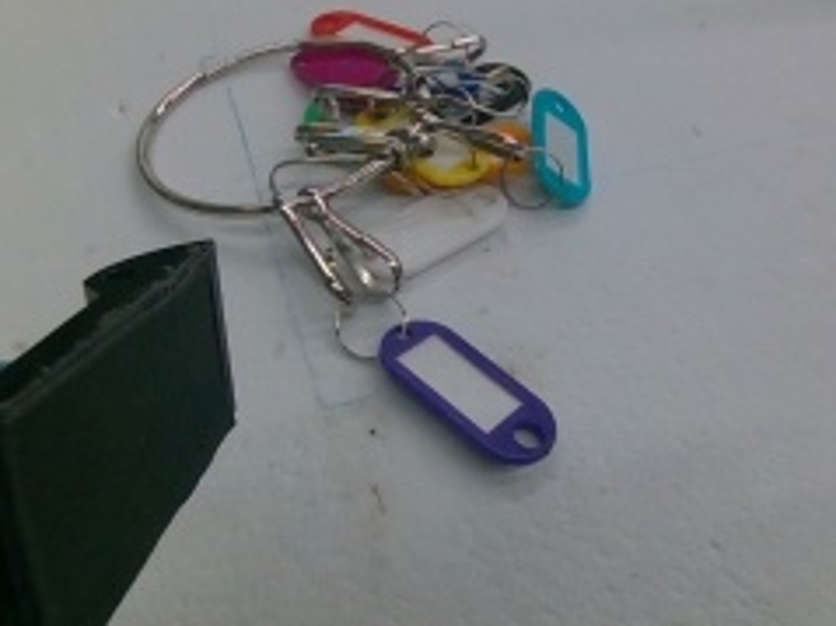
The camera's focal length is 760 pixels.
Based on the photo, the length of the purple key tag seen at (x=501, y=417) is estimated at 5cm.
